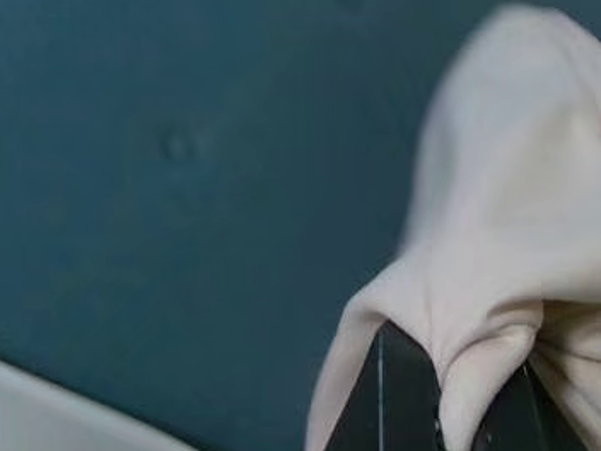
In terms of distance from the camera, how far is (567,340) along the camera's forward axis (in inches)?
3.62

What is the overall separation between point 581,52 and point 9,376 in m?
0.529

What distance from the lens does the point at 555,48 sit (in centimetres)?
14.4

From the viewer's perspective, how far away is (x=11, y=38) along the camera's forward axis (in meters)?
0.537

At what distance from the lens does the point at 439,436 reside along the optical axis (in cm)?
7.5

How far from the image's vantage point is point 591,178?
105mm

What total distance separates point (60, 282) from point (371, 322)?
0.513 meters

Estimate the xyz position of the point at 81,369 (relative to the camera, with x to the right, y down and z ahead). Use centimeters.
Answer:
(-17.8, 11.8, 58.8)

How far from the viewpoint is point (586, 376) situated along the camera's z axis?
9.2cm

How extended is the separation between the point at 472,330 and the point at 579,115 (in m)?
0.060

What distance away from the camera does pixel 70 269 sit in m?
0.574

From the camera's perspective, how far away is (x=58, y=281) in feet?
1.876

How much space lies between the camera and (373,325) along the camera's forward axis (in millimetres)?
101

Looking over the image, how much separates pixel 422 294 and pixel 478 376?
0.017 m

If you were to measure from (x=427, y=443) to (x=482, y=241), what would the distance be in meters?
0.033

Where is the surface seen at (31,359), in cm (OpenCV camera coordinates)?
(-21.1, 10.7, 57.3)

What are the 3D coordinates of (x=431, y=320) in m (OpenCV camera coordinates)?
(0.017, 0.012, 0.087)
